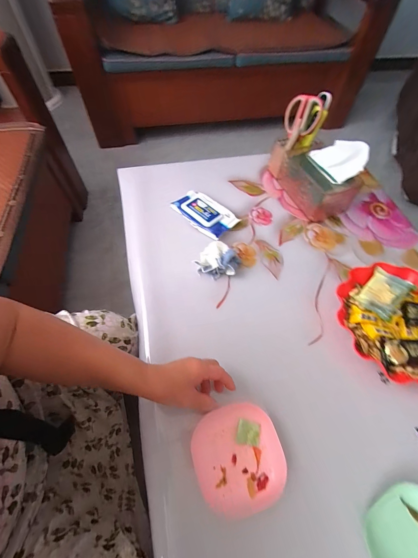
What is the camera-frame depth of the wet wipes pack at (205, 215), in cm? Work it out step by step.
Edge pixels: (180, 198), (228, 231)
Real size across the view ≈ 14.2 cm
Size in the image = √((228 - 180)² + (231 - 198)²) = 58 px
Focal length ≈ 250 px
Distance = focal length × real size / size in the image = 250 × 14.2 / 58 = 61.2 cm
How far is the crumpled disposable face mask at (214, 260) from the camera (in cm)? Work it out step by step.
Edge pixels: (202, 251), (235, 274)
Real size across the view ≈ 8.6 cm
Size in the image = √((235 - 202)² + (274 - 251)²) = 40 px
Distance = focal length × real size / size in the image = 250 × 8.6 / 40 = 53.8 cm
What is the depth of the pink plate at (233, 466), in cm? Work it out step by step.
Edge pixels: (241, 402), (240, 517)
Real size across the view ≈ 17.0 cm
Size in the image = √((241 - 240)² + (517 - 402)²) = 115 px
Distance = focal length × real size / size in the image = 250 × 17.0 / 115 = 37.0 cm
